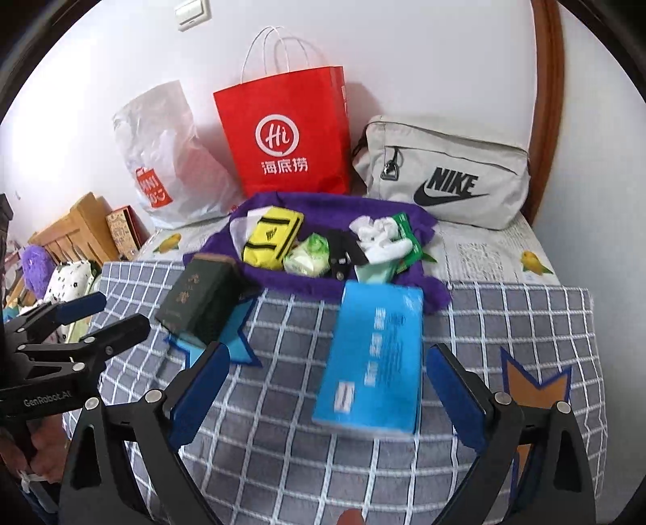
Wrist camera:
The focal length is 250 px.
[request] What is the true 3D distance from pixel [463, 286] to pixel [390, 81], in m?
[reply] 0.43 m
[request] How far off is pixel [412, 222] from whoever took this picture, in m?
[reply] 0.38 m
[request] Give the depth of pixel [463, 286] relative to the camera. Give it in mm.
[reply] 308 mm
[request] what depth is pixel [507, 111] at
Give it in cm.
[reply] 37 cm
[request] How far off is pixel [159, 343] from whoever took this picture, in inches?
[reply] 12 in
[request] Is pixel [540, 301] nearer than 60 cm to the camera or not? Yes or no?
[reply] yes
